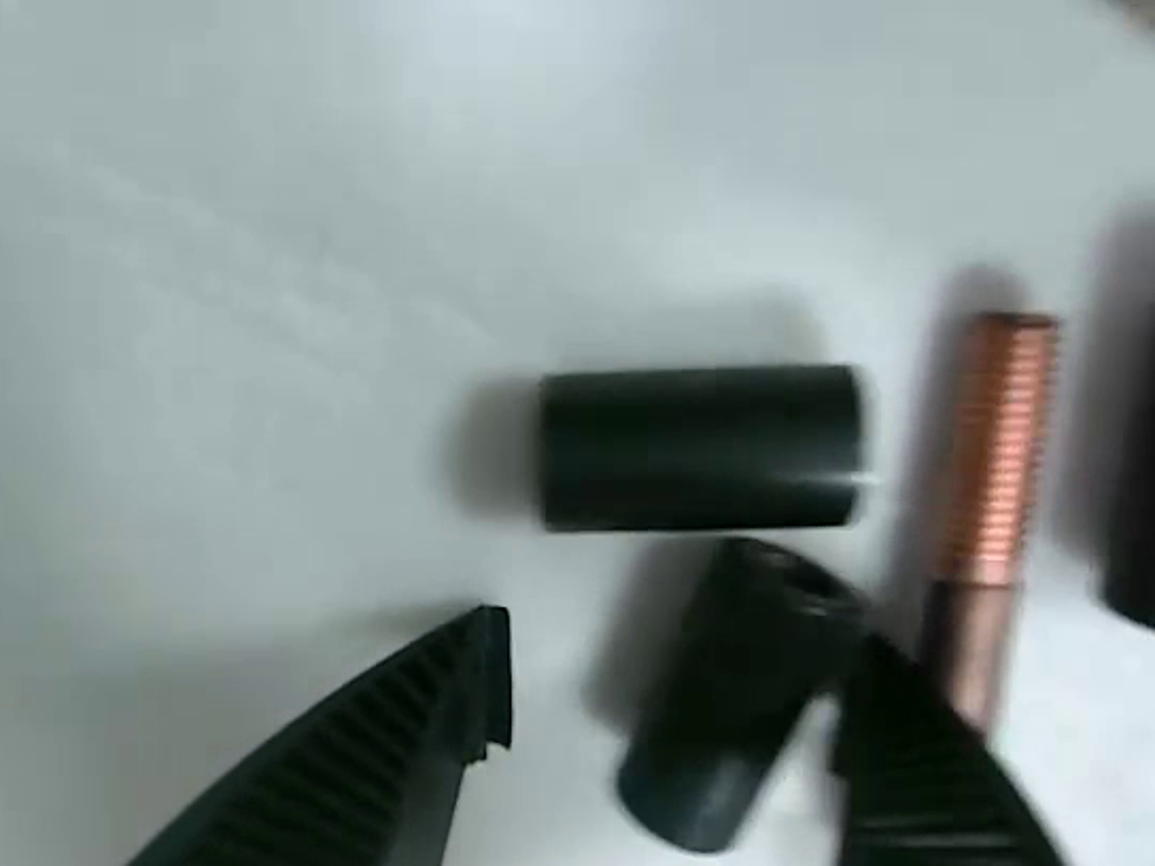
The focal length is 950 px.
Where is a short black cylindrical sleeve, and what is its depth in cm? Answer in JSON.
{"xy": [735, 707], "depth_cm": 10.6}
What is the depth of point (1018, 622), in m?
0.111
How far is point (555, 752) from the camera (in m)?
0.121
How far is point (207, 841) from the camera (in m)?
0.089
